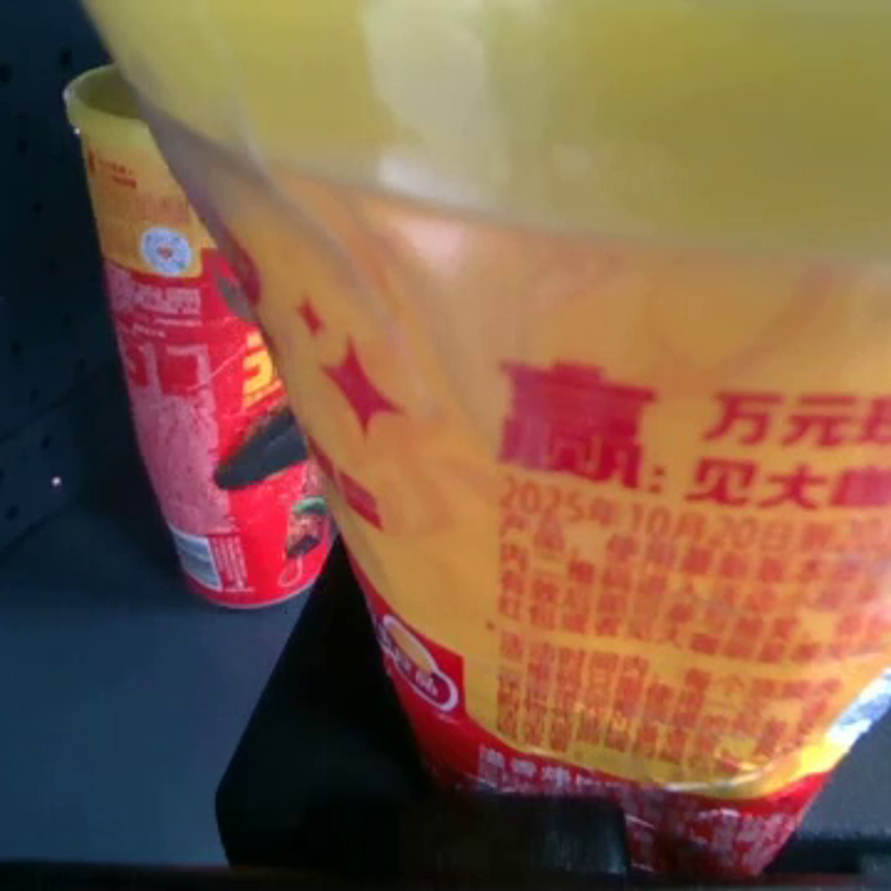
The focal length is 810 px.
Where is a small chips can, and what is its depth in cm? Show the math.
Pixel: (201, 424)
Endpoints: (89, 71), (276, 601)
Size in pixels = sqrt((276 - 89)^2 + (601 - 71)^2) = 562 px
Physical size ≈ 18.5 cm
Depth = focal length * physical size / size in pixels = 810 * 18.5 / 562 = 26.7 cm
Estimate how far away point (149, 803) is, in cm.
25.1
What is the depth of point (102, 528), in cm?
32.2
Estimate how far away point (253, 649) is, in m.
0.299
